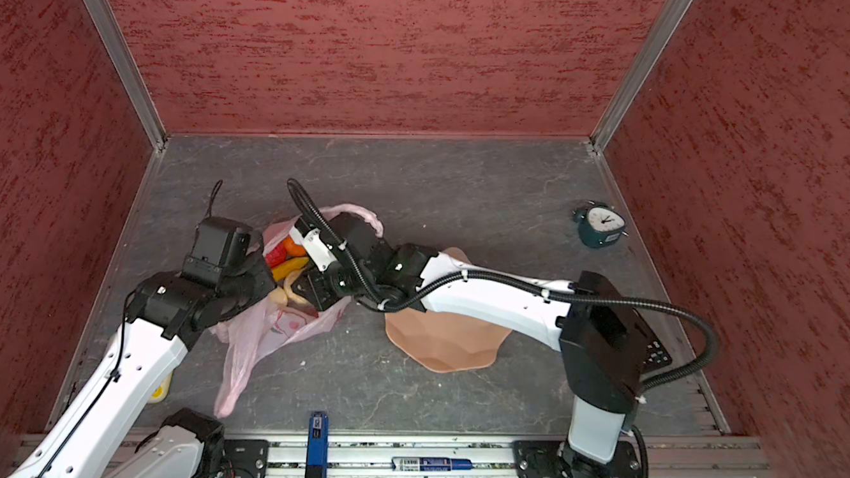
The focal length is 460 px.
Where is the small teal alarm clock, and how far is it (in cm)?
(600, 225), 101.9 cm
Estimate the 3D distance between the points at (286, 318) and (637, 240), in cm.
85.5
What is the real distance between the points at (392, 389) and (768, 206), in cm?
70.8
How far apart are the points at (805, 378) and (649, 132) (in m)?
0.562
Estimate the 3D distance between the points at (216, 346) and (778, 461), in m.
0.971
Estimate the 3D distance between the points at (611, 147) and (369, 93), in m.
0.673
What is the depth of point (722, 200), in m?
0.872
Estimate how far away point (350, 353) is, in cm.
87.9
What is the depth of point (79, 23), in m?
0.939
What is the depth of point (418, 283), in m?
0.583
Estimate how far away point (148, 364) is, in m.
0.464
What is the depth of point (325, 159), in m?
1.199
